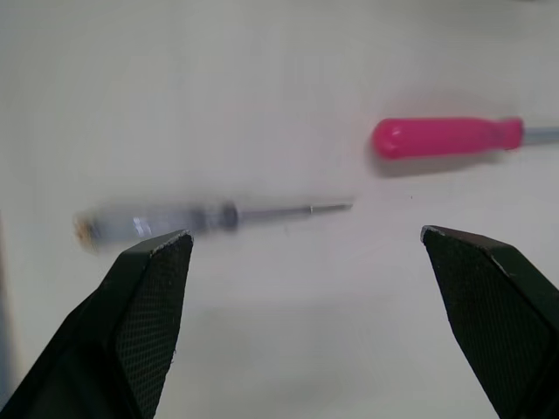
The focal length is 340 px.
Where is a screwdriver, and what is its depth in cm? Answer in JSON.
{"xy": [414, 137], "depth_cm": 16.6}
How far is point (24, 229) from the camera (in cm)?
15.1
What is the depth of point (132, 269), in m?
0.07
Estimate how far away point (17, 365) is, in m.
0.16
